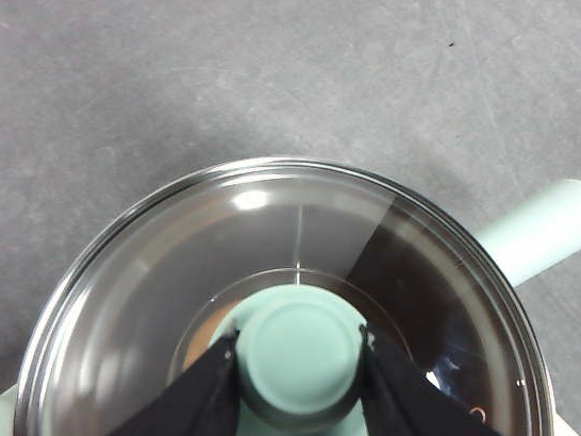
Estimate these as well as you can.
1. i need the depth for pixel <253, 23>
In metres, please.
0.407 m
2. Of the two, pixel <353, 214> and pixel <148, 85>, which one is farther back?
pixel <148, 85>
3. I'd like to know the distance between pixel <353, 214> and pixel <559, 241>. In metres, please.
0.100 m
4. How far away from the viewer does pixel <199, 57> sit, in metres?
0.391 m
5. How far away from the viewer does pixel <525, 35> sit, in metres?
0.409 m
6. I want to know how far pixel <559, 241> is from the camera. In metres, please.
0.213 m
